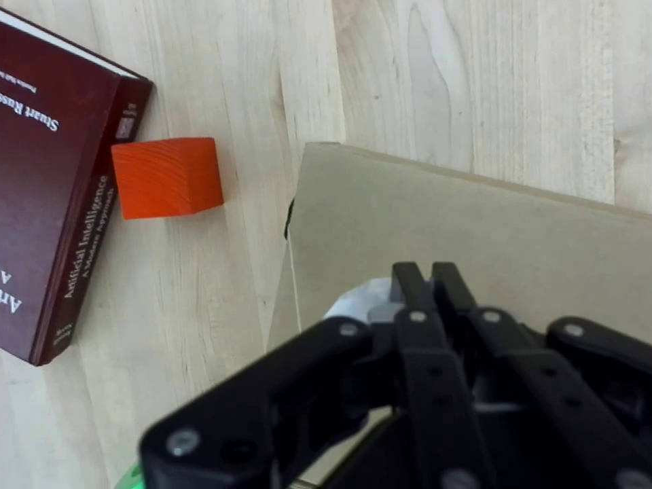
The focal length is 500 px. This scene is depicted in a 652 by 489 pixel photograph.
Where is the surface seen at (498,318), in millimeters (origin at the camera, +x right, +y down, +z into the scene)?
(44, 19, 126)

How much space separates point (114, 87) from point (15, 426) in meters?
0.34

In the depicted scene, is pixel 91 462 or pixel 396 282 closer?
pixel 396 282

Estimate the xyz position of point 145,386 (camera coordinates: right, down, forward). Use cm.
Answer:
(-15.4, 12.1, 42.9)

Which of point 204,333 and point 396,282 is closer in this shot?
point 396,282

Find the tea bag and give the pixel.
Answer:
[368,299]

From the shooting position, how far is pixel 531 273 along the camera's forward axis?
0.829 feet

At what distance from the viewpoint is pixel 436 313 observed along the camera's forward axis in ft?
0.43

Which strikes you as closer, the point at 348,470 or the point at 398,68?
the point at 348,470

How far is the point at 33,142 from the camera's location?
36.2 cm

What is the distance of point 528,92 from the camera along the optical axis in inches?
12.39

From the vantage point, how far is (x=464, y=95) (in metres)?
0.32

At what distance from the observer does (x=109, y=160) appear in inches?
14.31

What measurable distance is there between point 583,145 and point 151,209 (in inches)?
11.19

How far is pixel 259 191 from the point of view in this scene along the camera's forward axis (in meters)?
0.37

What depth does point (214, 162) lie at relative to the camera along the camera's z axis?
36.9 centimetres

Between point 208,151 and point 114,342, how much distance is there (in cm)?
19.0

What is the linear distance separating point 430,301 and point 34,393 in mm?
450
